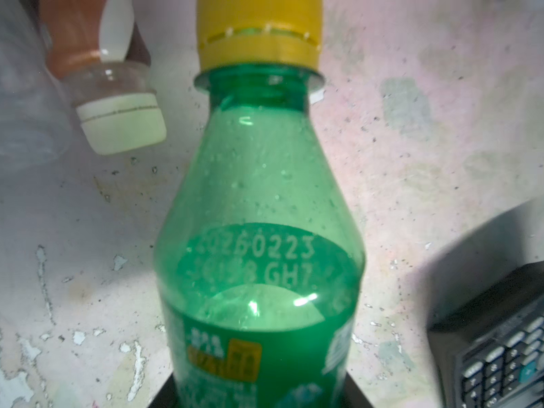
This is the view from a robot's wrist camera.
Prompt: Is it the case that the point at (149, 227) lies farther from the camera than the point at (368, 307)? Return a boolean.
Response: false

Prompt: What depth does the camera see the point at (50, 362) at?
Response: roughly 11.7 cm

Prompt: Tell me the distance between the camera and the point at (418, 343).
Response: roughly 19.7 cm

